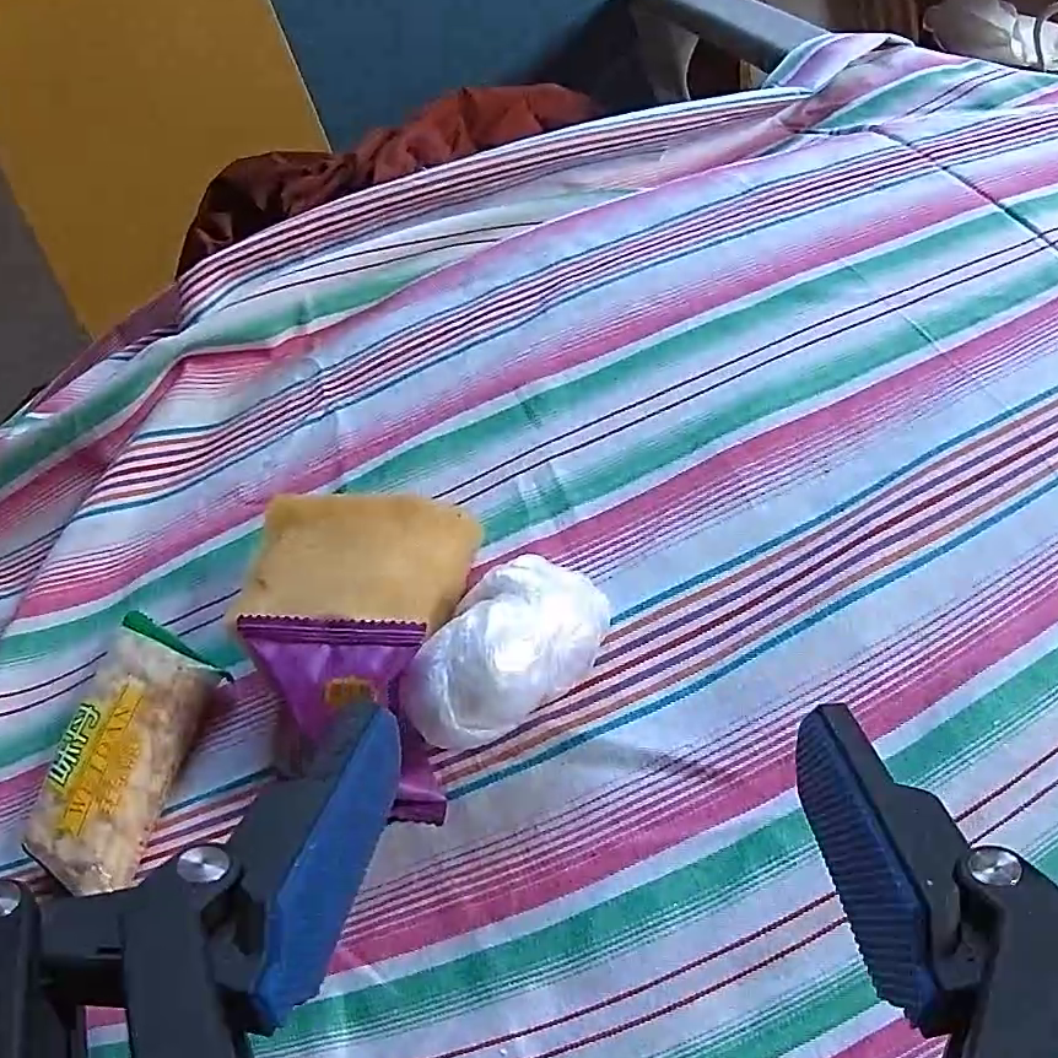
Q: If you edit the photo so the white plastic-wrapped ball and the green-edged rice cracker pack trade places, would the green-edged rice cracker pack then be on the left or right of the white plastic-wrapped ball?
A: right
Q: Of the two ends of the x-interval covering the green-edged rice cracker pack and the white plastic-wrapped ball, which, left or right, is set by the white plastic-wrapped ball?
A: right
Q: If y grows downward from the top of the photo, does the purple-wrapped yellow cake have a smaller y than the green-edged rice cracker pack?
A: yes
